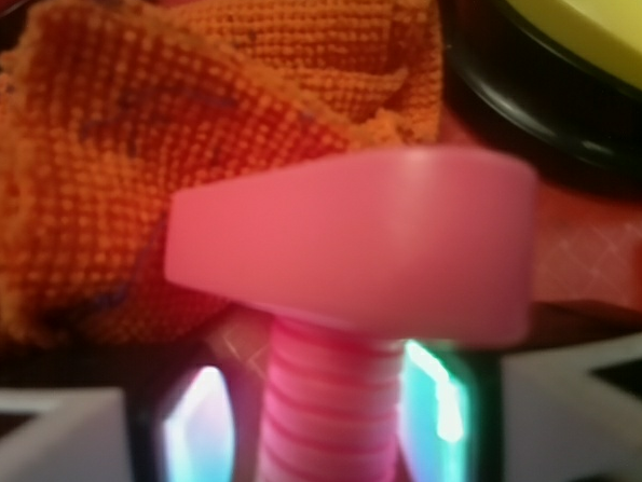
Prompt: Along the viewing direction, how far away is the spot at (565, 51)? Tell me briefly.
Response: The spot at (565, 51) is at a depth of 68 mm.

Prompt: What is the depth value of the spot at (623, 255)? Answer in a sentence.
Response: The spot at (623, 255) lies at roughly 75 mm from the camera.

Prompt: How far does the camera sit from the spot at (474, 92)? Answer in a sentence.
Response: The distance between the camera and the spot at (474, 92) comes out to 85 mm.

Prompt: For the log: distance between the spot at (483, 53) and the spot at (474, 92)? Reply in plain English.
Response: Straight-line distance, the spot at (483, 53) to the spot at (474, 92): 9 mm.

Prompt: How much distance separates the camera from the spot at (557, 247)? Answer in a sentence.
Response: The range from the camera to the spot at (557, 247) is 76 mm.

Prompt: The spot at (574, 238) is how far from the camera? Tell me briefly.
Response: The scene depth at the spot at (574, 238) is 77 mm.

